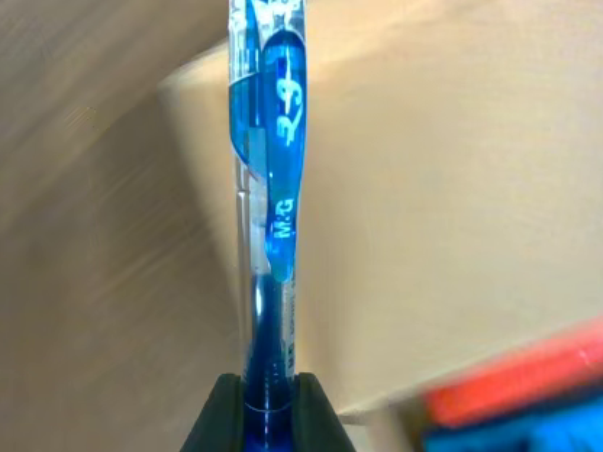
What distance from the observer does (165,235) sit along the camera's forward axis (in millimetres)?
299

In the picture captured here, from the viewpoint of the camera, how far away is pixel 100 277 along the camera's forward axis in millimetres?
310

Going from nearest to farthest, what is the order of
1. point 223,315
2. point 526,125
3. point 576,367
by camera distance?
point 576,367
point 526,125
point 223,315

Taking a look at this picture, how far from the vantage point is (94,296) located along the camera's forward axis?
0.311 m

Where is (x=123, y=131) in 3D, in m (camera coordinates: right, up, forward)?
(-0.118, 0.063, 0.304)

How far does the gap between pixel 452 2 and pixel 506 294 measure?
16.1 centimetres

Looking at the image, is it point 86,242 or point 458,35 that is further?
point 86,242

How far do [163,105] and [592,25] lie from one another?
244 millimetres

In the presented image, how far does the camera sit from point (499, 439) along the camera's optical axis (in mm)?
237

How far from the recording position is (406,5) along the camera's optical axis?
0.875 ft

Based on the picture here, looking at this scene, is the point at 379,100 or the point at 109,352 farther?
the point at 109,352

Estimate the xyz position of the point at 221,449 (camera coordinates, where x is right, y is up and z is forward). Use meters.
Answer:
(-0.011, -0.031, 0.063)

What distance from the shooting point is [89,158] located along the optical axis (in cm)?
31.0

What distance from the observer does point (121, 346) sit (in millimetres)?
308

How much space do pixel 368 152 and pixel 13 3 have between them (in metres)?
0.273

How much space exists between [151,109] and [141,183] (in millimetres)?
48

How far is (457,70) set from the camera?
0.859ft

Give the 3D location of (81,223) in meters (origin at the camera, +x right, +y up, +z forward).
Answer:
(-0.150, 0.001, 0.313)

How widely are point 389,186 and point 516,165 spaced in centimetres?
6.6

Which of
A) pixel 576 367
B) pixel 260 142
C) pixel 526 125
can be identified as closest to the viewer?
pixel 260 142

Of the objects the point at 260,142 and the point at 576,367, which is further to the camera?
the point at 576,367

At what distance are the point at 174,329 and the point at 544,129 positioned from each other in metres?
0.244

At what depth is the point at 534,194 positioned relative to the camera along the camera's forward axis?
0.828 feet
